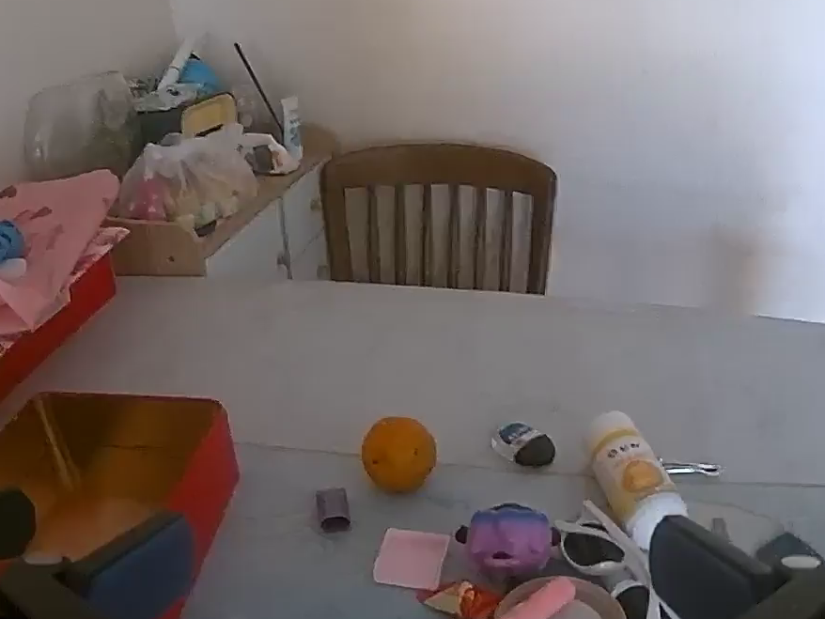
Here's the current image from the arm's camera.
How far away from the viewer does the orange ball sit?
around 48.3 centimeters
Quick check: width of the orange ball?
around 5.3 centimeters
